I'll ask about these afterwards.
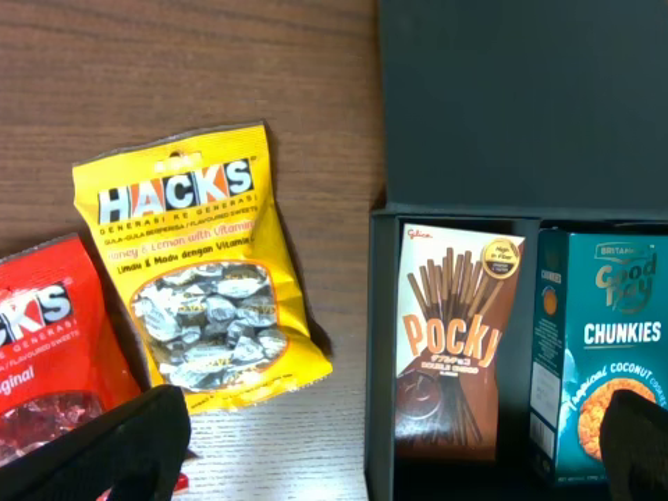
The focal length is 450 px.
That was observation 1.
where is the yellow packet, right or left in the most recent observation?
Left.

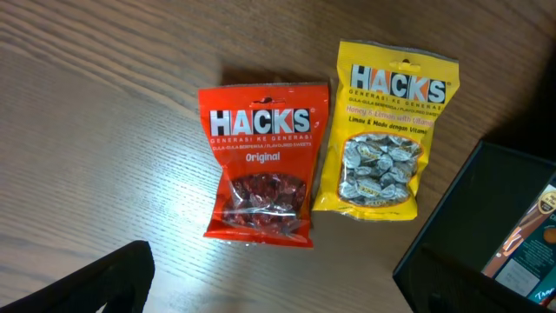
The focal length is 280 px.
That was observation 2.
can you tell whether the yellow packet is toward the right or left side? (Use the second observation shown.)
Right.

